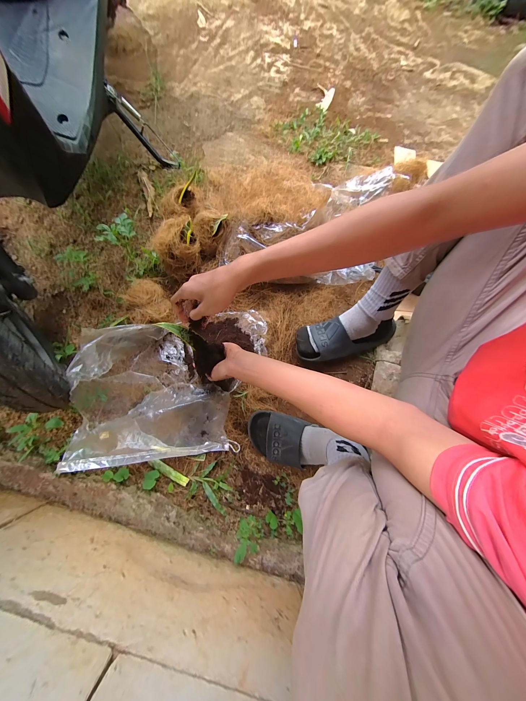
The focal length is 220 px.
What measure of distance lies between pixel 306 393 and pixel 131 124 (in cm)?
89.3

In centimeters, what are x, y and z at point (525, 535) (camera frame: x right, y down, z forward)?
(17.4, 12.2, 14.7)

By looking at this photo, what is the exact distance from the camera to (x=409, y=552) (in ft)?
0.503

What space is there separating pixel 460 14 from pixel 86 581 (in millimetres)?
2148

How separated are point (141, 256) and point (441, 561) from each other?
82.3 centimetres

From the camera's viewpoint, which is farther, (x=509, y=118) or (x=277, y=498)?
(x=277, y=498)

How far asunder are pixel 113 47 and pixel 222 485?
5.339 feet

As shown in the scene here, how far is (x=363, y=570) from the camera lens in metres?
0.163

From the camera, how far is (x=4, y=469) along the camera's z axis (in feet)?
1.632

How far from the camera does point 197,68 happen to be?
0.821 m

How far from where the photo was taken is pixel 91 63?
0.486 m

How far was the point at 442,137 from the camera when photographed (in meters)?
0.782

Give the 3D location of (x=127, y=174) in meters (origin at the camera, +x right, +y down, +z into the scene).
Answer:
(-0.440, -0.571, 0.720)

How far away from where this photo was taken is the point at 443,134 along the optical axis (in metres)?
0.786

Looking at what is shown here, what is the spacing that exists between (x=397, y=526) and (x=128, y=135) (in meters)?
1.196

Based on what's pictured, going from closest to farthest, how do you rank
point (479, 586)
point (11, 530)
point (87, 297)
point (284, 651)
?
point (479, 586), point (284, 651), point (11, 530), point (87, 297)

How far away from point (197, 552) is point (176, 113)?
130.0cm

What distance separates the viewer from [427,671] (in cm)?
10.4

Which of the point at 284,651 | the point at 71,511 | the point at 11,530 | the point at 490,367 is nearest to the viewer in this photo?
the point at 490,367

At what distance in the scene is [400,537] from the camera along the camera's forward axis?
0.171 metres

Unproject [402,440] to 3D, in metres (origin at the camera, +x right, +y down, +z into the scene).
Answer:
(0.161, 0.104, 0.256)

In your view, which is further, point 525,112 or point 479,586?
point 525,112

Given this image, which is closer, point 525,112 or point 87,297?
point 525,112
